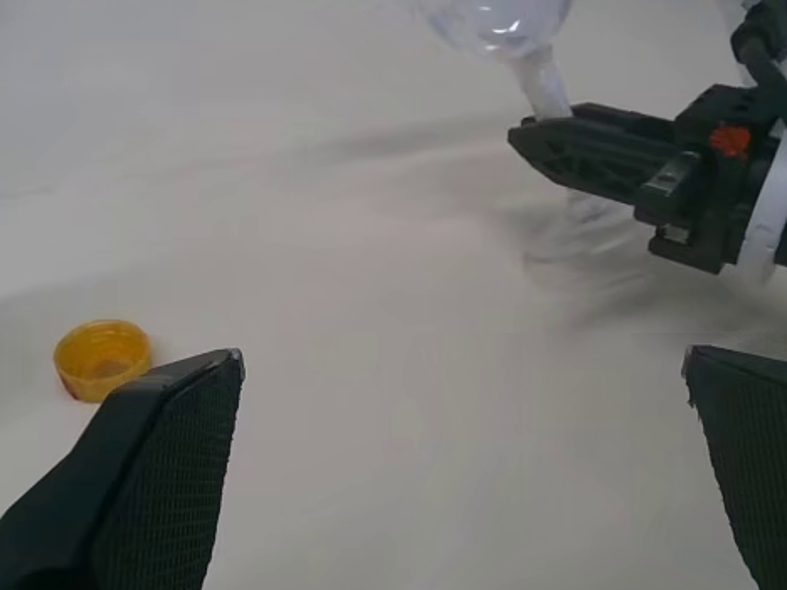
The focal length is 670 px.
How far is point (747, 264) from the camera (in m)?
0.241
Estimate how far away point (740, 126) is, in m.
0.228
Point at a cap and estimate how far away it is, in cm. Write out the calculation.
Location: (105, 358)
Edges: (60, 382), (141, 330)
Size in pixels = √((141 - 60)² + (382 - 330)²) = 96 px
Actual size ≈ 3.4 cm
Depth = focal length · actual size / size in pixels = 670 · 3.4 / 96 = 23.7 cm
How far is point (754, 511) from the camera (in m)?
0.084
